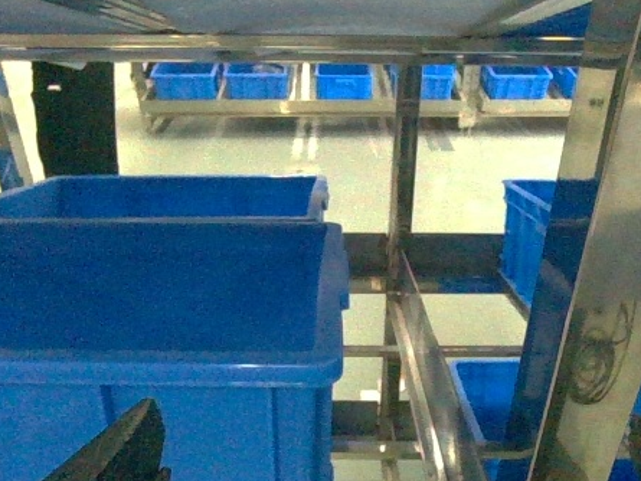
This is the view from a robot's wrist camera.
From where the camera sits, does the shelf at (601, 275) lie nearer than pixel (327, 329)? yes
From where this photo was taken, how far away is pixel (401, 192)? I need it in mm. about 979 millimetres
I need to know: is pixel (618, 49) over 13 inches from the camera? no
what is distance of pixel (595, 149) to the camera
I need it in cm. about 19.3 centimetres
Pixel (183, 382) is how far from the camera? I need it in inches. about 12.7 inches
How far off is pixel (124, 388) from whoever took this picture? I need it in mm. about 338 millimetres
